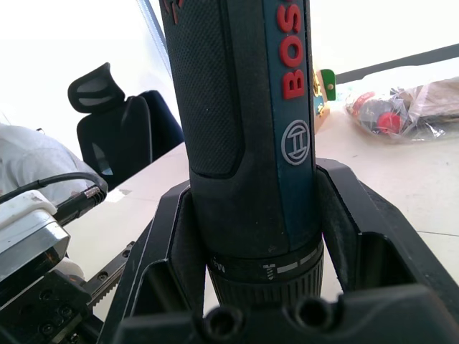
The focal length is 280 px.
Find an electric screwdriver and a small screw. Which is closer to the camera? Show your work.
Electric screwdriver: at (241, 64), depth ~ 5.9 cm
Small screw: at (46, 329), depth ~ 12.3 cm
Comparison: 5.9 < 12.3
Closer: electric screwdriver
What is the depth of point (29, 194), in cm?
10.7
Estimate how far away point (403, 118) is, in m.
0.39
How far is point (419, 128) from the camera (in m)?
0.39
